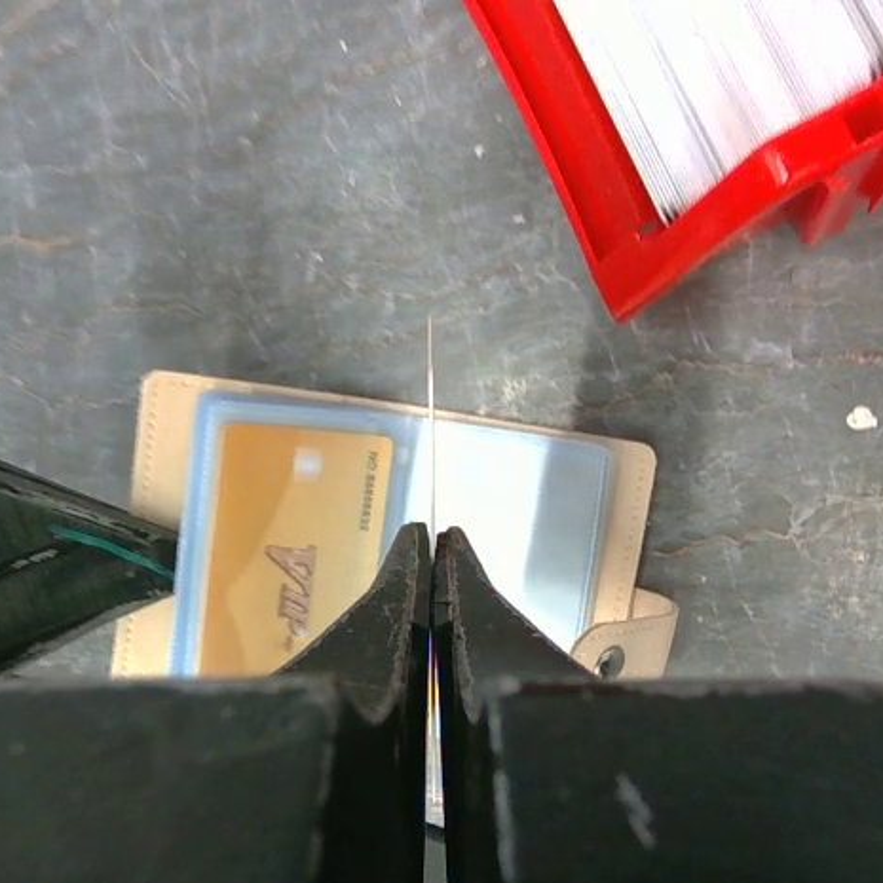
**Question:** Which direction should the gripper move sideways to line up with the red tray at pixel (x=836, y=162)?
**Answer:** right

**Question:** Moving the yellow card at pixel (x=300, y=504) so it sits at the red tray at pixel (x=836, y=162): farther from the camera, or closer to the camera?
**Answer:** closer

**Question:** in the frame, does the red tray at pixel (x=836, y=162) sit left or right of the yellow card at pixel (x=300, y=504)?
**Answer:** right

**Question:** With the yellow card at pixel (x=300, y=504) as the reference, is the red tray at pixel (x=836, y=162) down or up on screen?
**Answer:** up

